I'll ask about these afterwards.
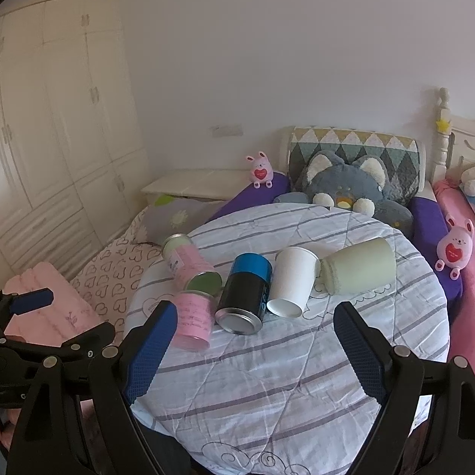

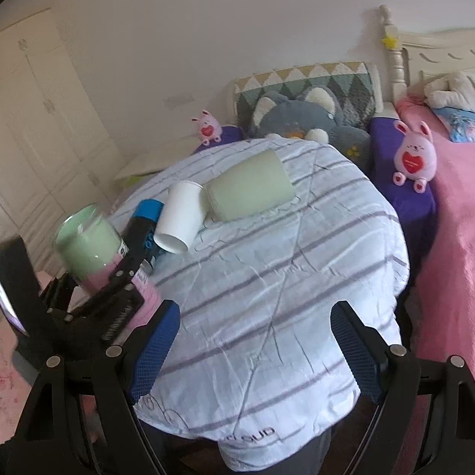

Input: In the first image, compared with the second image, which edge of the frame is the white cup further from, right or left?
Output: left
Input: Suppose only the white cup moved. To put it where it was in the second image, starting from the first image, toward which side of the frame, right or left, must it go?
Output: left
